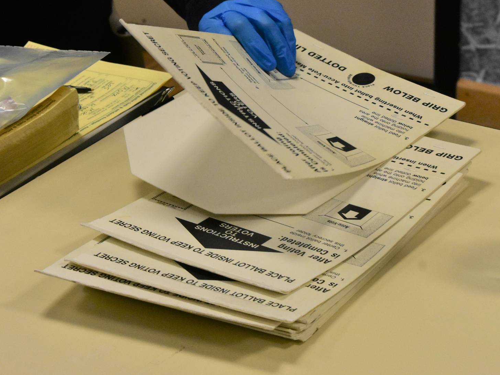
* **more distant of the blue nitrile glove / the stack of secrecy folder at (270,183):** the blue nitrile glove
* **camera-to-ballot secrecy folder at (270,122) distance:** 34.6 in
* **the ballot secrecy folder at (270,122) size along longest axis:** 12.6 in
